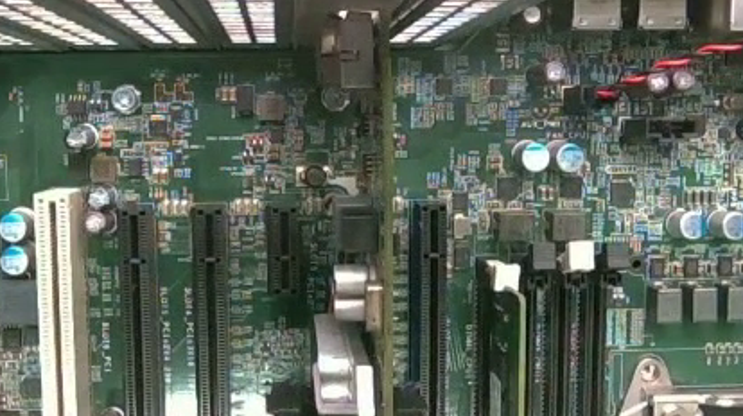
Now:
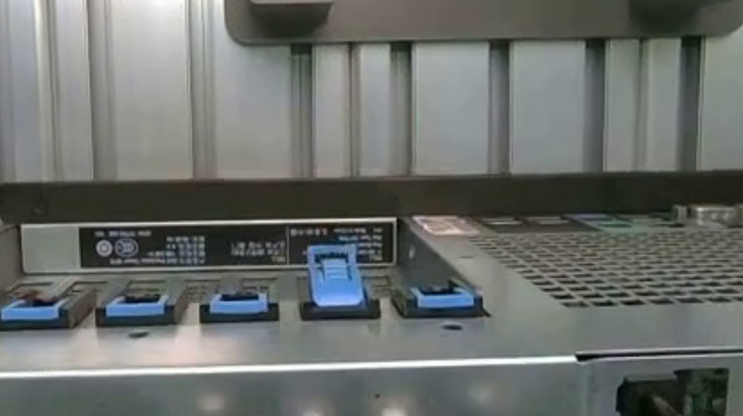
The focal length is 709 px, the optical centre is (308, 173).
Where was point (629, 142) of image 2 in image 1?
out of view
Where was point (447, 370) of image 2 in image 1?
out of view
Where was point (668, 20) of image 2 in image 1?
out of view
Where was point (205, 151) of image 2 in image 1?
out of view
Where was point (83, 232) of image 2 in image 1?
out of view
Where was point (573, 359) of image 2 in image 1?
out of view
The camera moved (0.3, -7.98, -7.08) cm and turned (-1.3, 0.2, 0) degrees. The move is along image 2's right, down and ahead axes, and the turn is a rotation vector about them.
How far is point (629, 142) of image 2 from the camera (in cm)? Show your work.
Same point in image 1: out of view, so can't triangulate
Depth ≈ 29.0 cm
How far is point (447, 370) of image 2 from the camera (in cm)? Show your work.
Same point in image 1: out of view, so can't triangulate
Depth ≈ 11.9 cm
